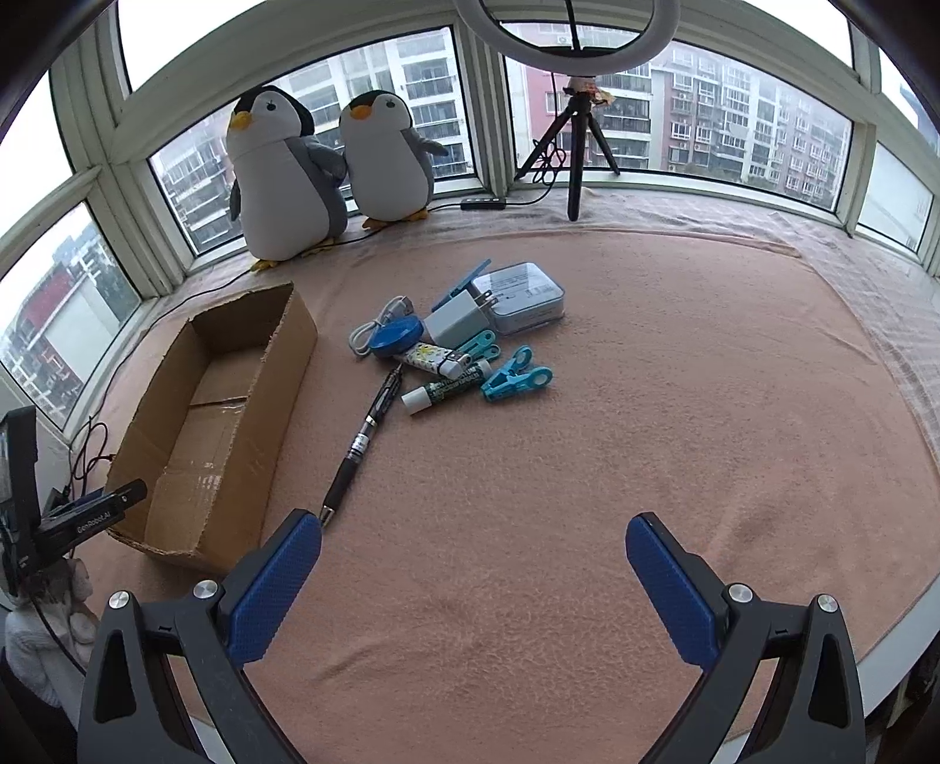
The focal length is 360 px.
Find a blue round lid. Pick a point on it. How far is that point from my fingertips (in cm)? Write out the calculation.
Where the fingertips would meet: at (475, 507), depth ≈ 12.9 cm
Blue round lid: at (393, 338), depth ≈ 29.9 cm
Ahead = object depth - fingertip depth = 29.9 - 12.9 = 17.0 cm
Right of the fingertips ≈ -6.8 cm
Down from the fingertips ≈ -9.5 cm
Distance = sqrt(ahead^2 + right^2 + down^2) = sqrt(17.0^2 + (-6.8)^2 + (-9.5)^2) = 20.6 cm
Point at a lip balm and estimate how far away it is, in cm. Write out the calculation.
Pixel: (432, 394)
Edges: (405, 406), (491, 367)
Apparent span = sqrt((491 - 405)^2 + (406 - 367)^2) = 94 px
True span ≈ 7.1 cm
Depth = focal length * true span / apparent span = 360 * 7.1 / 94 = 27.2 cm
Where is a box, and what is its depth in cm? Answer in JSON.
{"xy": [204, 436], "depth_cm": 28.8}
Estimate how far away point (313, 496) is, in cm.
24.2
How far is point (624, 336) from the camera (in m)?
0.296
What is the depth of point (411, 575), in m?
0.203
